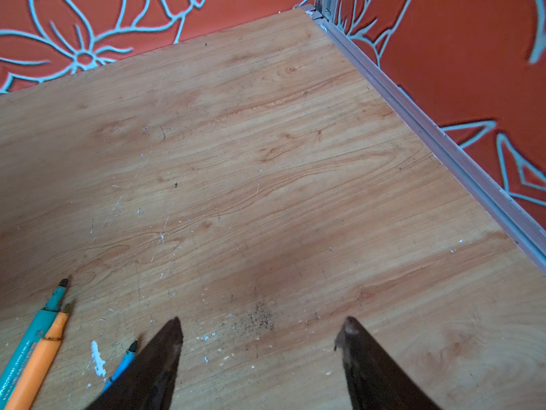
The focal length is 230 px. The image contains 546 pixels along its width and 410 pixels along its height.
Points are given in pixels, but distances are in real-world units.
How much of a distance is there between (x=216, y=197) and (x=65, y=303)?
167mm

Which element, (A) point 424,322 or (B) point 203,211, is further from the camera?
(B) point 203,211

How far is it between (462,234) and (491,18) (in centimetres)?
21.7

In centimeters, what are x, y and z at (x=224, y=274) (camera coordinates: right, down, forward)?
(-4.6, 6.0, 21.4)

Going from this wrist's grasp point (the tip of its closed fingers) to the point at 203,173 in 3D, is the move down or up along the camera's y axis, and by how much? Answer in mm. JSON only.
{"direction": "up", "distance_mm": 83}

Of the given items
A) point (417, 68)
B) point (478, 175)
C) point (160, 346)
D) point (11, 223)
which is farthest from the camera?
point (417, 68)

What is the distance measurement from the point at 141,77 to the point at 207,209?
0.860 ft

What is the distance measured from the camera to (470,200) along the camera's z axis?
23.9cm

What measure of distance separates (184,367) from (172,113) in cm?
28.2

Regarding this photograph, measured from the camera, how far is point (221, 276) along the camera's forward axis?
0.213 metres

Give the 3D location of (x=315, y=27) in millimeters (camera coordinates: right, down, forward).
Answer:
(71, -283, 387)

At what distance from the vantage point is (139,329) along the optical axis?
0.195 m

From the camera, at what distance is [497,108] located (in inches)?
10.72

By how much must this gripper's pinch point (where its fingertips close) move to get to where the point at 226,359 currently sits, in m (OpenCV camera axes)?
(-0.031, 0.067, 0.089)

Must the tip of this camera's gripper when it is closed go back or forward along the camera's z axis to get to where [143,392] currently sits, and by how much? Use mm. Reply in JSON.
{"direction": "back", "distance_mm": 31}

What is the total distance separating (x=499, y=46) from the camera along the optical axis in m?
0.251

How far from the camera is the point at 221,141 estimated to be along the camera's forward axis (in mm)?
285

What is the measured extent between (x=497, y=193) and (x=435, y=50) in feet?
0.617

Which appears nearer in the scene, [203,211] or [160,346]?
[160,346]

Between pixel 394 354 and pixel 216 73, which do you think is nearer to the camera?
pixel 394 354

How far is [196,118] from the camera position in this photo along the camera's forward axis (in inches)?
11.99

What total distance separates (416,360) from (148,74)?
18.26 inches

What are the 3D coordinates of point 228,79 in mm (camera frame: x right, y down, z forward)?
(-68, -177, 337)

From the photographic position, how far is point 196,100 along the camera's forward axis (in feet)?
1.051

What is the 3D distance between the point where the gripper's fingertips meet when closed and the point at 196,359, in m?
0.126

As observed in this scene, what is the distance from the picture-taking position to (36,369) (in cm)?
17.5

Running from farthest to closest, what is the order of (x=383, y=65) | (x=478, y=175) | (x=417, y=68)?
(x=383, y=65) > (x=417, y=68) > (x=478, y=175)
